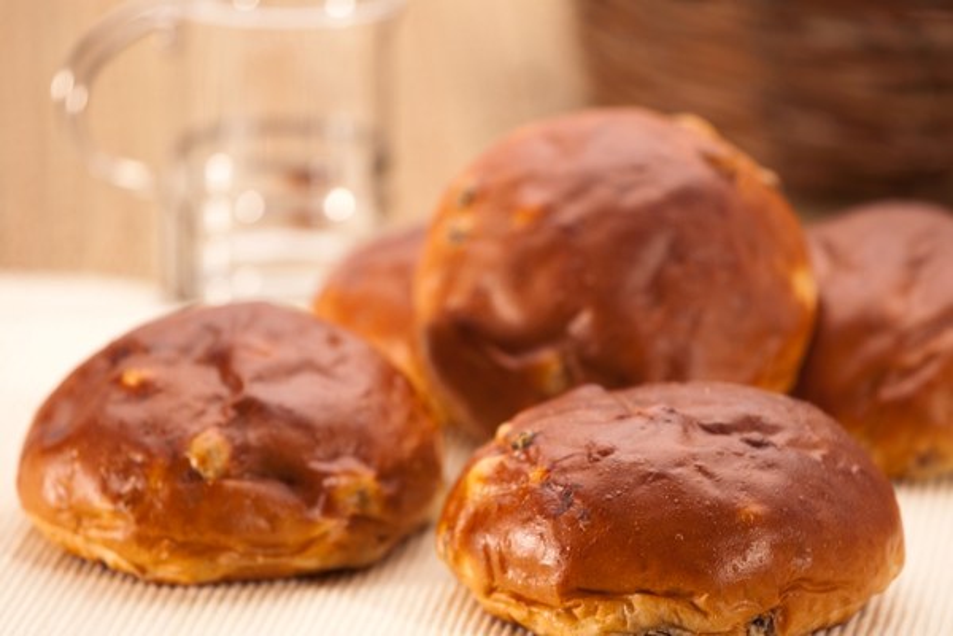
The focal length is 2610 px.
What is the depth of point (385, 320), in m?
0.68
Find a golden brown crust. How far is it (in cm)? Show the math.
Location: (231, 450)
Endpoints: (21, 460), (437, 441)
Size in pixels = sqrt((437 - 21)^2 + (460 - 441)^2) = 416 px
True size ≈ 9.3 cm
Depth = focal length * true size / size in pixels = 2610 * 9.3 / 416 = 58.3 cm
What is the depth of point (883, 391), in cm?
64.6
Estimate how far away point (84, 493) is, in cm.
57.8
